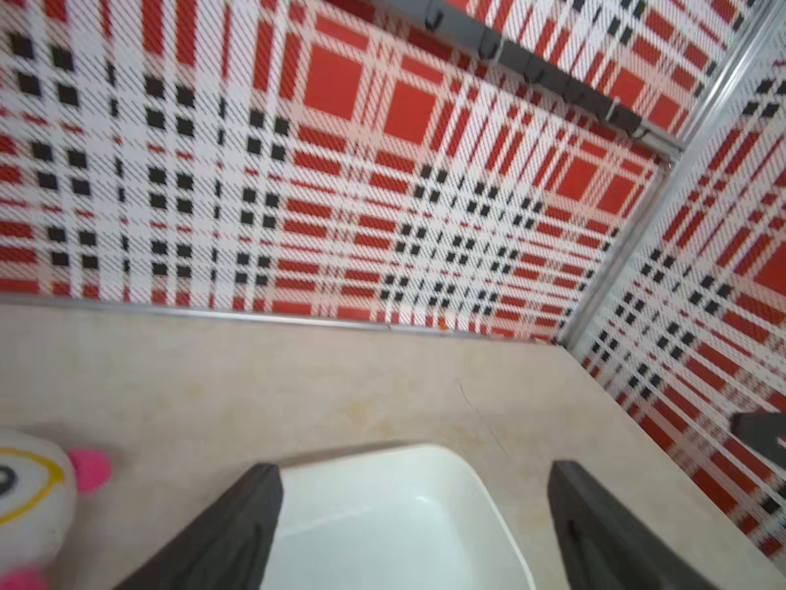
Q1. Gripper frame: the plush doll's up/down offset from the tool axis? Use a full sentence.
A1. In the eye-in-hand camera, the up/down gap between the gripper's aim and the plush doll is 114 mm down.

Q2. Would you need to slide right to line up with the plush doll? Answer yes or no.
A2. No

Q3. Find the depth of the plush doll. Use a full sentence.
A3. From where the picture was taken, the plush doll is about 205 mm away.

